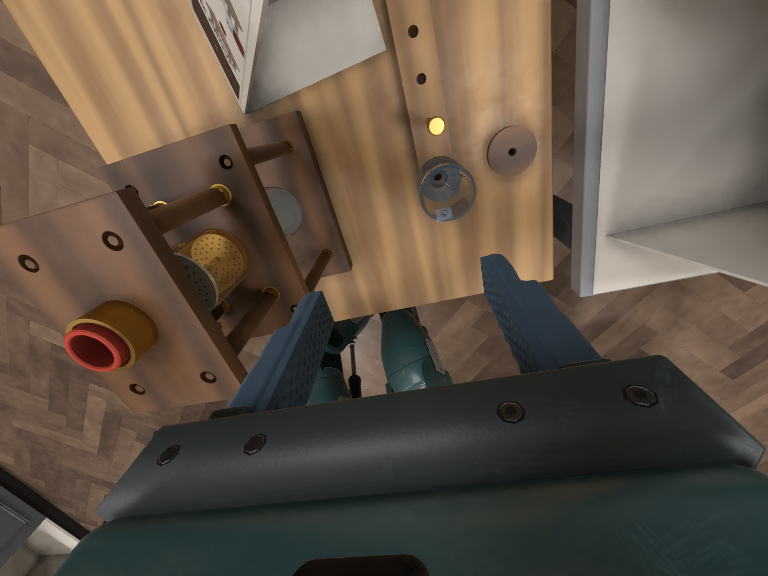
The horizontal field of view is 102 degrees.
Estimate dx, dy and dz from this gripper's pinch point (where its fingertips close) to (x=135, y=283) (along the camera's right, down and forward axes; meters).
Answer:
(-0.156, -0.004, 0.031)

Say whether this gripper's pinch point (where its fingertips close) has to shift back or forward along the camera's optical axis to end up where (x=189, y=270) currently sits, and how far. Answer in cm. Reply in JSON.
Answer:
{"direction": "forward", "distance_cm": 8.4}

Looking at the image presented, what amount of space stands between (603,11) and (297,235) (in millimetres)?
409

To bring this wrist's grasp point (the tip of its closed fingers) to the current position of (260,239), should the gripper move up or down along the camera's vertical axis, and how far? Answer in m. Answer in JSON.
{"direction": "up", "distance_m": 0.047}

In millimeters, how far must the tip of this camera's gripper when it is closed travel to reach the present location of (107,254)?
168

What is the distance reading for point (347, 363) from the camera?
1555mm

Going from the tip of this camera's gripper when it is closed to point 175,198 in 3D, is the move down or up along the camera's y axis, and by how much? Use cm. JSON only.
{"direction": "up", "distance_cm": 8.2}

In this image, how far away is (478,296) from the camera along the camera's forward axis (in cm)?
133.0

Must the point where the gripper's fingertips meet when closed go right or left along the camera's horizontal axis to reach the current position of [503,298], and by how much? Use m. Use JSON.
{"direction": "right", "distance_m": 0.033}

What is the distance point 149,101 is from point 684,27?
1.942 feet

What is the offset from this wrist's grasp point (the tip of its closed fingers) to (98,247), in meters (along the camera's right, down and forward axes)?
(-0.169, -0.024, 0.021)

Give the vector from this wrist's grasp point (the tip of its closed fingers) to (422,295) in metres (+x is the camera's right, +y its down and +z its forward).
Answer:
(0.055, 0.011, 0.363)

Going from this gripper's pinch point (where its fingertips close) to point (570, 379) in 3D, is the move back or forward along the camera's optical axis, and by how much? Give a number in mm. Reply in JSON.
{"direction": "back", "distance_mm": 95}

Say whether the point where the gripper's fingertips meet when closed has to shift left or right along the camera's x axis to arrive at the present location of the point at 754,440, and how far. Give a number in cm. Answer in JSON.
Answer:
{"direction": "right", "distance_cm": 4.1}

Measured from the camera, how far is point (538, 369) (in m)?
0.08

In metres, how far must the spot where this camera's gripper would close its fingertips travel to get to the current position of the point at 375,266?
0.34

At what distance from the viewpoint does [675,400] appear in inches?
1.94

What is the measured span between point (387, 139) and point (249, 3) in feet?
0.81

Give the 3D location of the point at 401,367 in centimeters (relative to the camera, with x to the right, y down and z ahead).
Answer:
(3.3, 15.2, 59.3)

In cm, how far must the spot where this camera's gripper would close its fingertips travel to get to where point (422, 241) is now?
32.9
